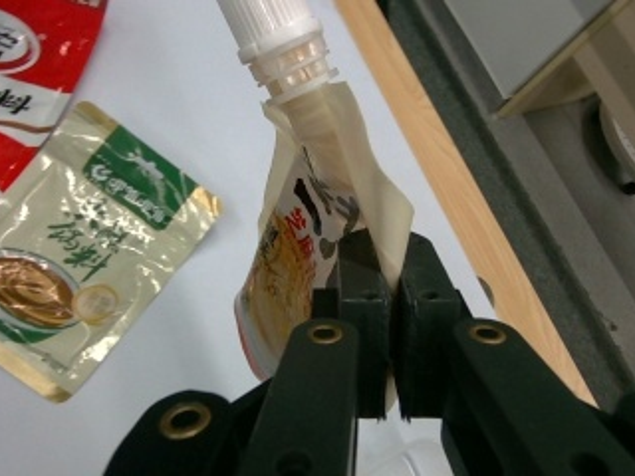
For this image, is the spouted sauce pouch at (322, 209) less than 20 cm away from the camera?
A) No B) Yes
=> B) Yes
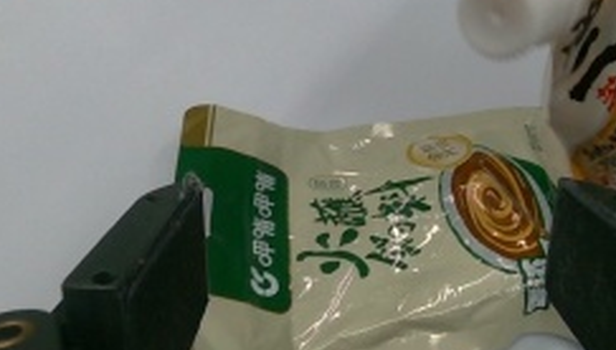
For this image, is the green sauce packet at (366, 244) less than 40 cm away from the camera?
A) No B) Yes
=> B) Yes
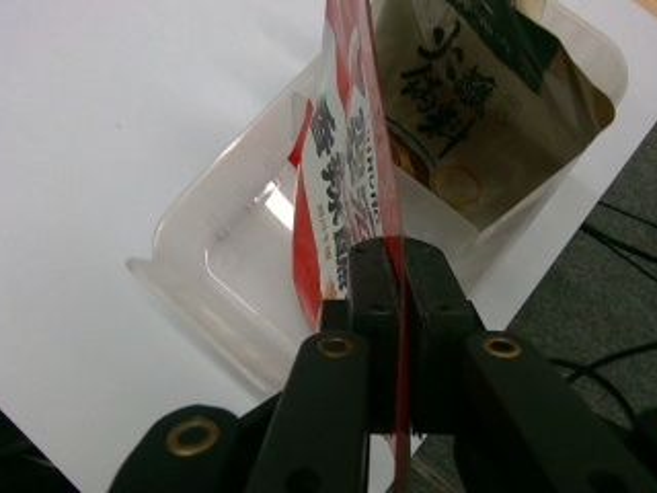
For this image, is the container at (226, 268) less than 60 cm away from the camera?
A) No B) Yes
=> B) Yes
